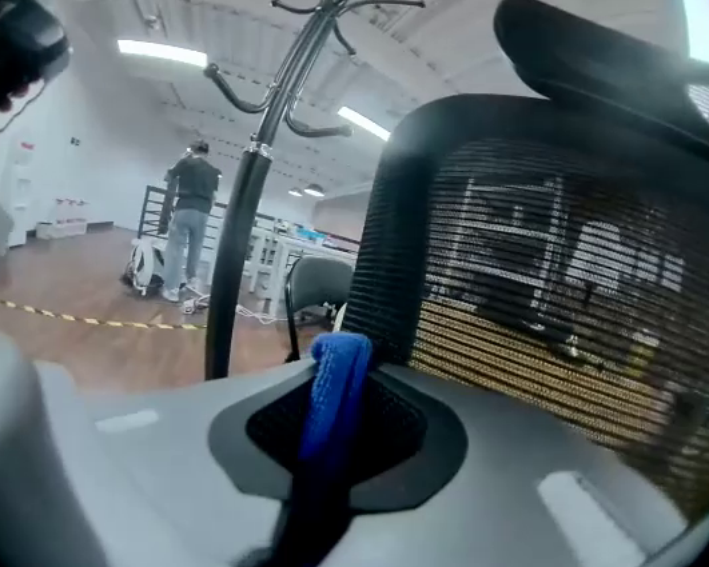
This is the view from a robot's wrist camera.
**Question:** Need depth of pixel 313,103 from the camera. Round it.
**Answer:** About 2.53 metres

**Question:** Pixel 297,75 or pixel 453,154, farther from camera?
**Answer:** Pixel 297,75

**Question:** Who is nearer to the camera, pixel 459,284 or pixel 198,316?
**Answer:** Pixel 459,284

